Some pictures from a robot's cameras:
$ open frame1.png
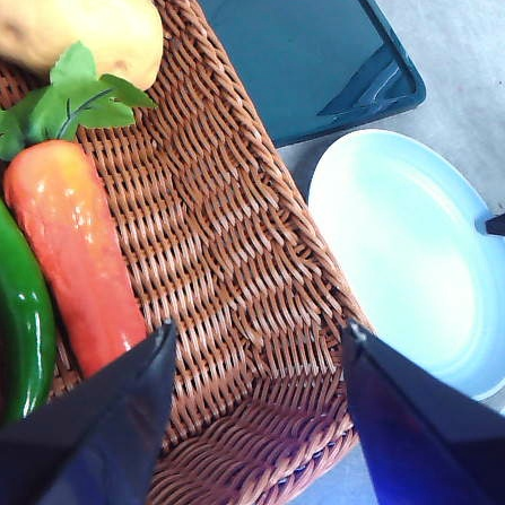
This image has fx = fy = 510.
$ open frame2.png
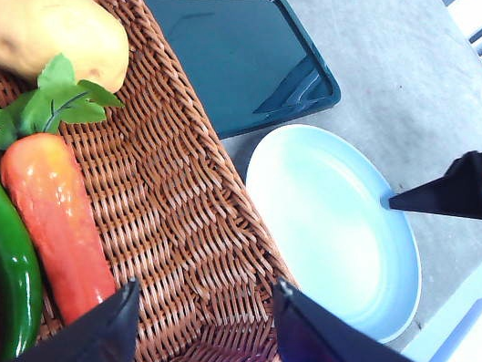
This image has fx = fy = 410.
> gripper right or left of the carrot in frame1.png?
Right.
